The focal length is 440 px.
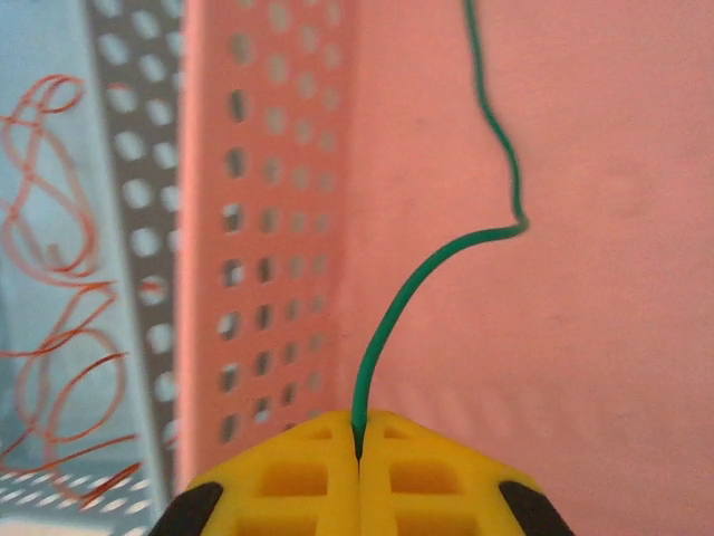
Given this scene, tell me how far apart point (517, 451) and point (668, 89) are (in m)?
0.13

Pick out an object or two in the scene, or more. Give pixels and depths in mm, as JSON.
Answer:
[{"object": "pink basket", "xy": [558, 223], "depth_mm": 146}]

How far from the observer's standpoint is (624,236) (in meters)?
0.14

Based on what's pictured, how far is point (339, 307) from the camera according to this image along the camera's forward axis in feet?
0.59

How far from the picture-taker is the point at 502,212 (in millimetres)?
153

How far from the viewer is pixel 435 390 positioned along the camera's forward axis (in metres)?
0.17

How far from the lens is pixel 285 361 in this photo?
0.15 meters

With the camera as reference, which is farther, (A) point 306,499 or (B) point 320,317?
(B) point 320,317

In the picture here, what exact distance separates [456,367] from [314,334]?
0.06 metres

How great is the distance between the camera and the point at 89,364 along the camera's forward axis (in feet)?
0.79

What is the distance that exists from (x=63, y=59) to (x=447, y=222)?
0.730 feet

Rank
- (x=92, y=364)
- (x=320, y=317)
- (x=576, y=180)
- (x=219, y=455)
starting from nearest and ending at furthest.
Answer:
(x=219, y=455) → (x=576, y=180) → (x=320, y=317) → (x=92, y=364)

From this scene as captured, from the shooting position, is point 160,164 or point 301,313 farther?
point 301,313

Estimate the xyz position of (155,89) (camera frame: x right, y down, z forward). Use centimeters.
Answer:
(-6.2, -5.6, 13.6)

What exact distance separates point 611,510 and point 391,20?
0.19 metres

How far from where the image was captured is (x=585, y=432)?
0.15m

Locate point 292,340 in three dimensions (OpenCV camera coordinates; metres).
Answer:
(-0.020, 0.024, 0.151)

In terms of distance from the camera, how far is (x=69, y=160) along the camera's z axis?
23.5 cm
